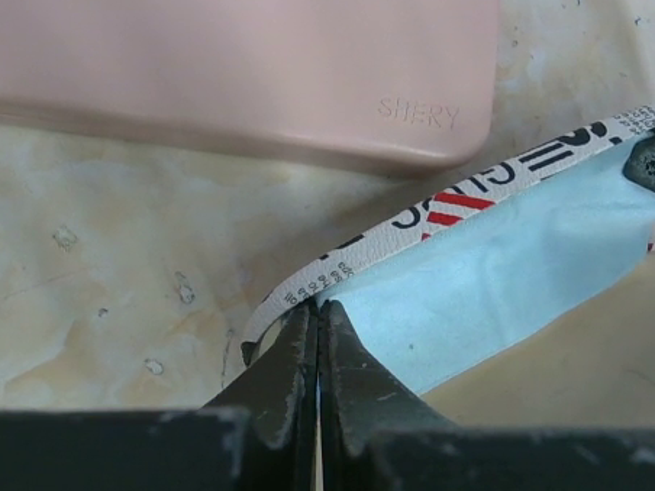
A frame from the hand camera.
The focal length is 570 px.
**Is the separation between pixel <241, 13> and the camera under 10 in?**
yes

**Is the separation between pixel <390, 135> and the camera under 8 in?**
yes

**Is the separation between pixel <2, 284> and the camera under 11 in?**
yes

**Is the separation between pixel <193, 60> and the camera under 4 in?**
no

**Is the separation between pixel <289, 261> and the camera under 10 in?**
yes

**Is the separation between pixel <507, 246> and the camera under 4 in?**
no

